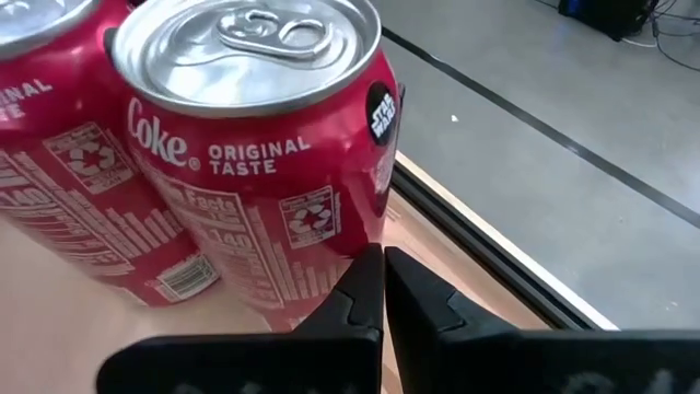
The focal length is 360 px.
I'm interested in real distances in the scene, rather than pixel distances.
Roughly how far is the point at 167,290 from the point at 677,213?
6.101 feet

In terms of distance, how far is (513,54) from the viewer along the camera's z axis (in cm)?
207.9

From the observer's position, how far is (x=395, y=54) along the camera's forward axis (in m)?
2.074

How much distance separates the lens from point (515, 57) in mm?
2063

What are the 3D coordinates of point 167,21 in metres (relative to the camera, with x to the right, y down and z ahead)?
(-0.044, -0.041, 0.082)

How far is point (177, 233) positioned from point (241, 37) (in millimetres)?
75

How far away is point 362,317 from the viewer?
62 mm

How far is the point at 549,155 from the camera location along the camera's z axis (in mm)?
1591

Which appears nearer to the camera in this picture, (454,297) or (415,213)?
(454,297)

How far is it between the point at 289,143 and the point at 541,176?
165.7cm

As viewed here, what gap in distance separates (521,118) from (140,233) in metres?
1.895

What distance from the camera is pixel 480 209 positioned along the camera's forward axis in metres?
1.414

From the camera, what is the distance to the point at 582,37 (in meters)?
2.195

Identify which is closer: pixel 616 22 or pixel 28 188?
pixel 28 188

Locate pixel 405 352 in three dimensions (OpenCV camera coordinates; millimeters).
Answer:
(11, 35, 78)

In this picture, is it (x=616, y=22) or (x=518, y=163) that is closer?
(x=518, y=163)

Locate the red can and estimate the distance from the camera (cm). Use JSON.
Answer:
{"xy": [257, 153], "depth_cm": 7.3}

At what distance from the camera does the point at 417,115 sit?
175.1 centimetres
